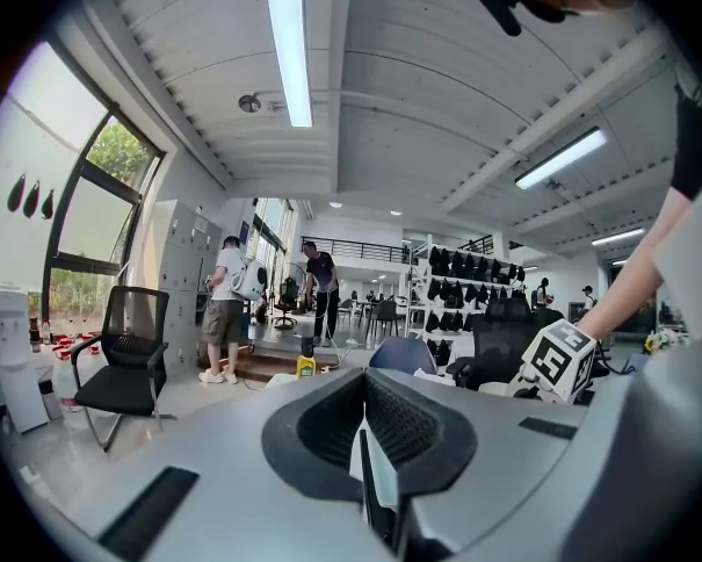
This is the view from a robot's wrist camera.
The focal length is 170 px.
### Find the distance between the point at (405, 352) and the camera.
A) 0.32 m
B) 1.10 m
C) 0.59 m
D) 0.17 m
B

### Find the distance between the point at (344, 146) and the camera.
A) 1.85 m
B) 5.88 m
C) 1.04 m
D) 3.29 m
A

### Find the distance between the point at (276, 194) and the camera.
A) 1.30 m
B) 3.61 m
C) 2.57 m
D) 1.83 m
C

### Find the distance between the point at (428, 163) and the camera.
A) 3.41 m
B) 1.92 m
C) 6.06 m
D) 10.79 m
B

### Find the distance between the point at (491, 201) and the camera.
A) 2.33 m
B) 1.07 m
A

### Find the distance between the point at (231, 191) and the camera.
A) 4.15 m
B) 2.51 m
B

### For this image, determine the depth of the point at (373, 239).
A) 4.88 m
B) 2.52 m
A

